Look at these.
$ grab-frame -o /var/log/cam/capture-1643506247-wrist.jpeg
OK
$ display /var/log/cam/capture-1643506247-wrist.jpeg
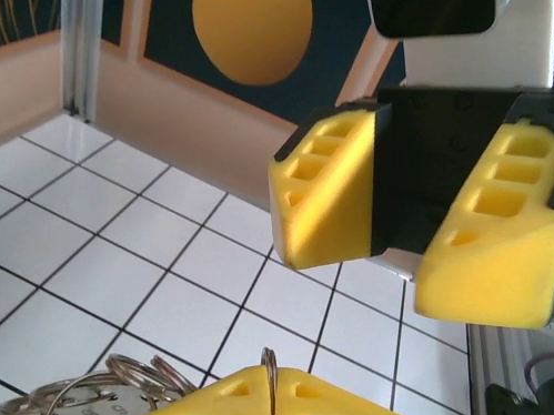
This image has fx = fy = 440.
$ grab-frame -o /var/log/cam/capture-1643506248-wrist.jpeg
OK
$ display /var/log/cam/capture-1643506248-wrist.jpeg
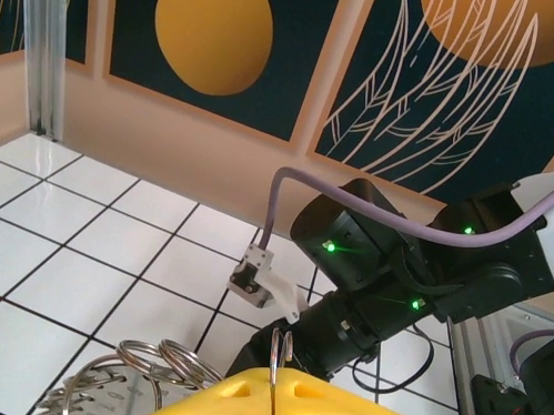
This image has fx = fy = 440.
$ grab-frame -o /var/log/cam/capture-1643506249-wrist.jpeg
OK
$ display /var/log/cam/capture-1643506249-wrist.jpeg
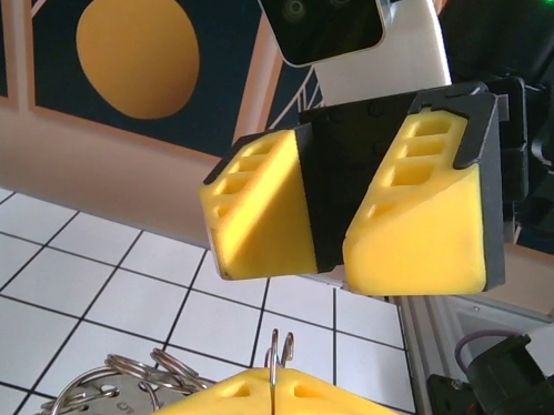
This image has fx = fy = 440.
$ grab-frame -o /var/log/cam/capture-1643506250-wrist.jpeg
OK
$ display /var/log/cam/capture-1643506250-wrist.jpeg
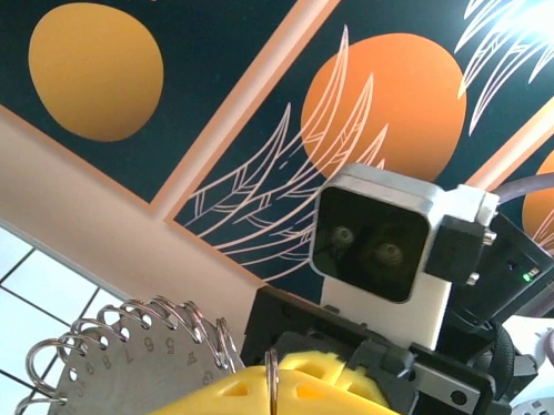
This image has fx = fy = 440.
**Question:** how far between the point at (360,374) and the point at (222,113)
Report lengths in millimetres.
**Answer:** roughly 507mm

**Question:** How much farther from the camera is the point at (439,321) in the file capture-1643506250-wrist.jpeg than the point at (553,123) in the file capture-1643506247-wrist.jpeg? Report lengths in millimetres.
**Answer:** 45mm

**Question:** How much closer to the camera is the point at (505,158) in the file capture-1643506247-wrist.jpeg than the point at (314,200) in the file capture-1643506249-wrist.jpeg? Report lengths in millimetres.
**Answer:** 54mm

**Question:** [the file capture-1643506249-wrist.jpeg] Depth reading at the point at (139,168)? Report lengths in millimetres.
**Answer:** roughly 699mm

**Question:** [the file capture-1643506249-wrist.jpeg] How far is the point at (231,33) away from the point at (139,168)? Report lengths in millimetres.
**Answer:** roughly 253mm

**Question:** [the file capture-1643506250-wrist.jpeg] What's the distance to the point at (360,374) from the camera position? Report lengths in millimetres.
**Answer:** roughly 155mm

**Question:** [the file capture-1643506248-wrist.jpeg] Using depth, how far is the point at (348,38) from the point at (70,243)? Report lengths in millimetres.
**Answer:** roughly 447mm

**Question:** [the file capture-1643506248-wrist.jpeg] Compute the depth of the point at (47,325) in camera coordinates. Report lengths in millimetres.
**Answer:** roughly 418mm

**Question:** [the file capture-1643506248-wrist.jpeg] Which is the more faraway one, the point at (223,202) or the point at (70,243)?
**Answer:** the point at (223,202)

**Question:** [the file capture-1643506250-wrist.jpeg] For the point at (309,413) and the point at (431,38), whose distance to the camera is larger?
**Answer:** the point at (431,38)

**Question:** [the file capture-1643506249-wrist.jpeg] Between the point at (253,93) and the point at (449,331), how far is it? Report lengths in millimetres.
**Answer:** roughly 447mm

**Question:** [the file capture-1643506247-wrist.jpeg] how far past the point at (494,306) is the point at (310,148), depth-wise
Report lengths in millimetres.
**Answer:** roughly 47mm

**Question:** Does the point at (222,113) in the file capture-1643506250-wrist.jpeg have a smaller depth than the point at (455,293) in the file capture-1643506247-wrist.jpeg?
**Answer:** no

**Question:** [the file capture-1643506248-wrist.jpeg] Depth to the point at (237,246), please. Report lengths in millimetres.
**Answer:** roughly 615mm

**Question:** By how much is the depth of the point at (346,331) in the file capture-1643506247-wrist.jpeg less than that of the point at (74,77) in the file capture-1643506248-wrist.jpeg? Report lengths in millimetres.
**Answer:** 171mm

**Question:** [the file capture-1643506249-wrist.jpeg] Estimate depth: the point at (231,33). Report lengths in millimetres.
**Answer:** roughly 596mm

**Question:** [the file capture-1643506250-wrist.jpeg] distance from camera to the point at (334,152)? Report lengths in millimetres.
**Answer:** roughly 639mm

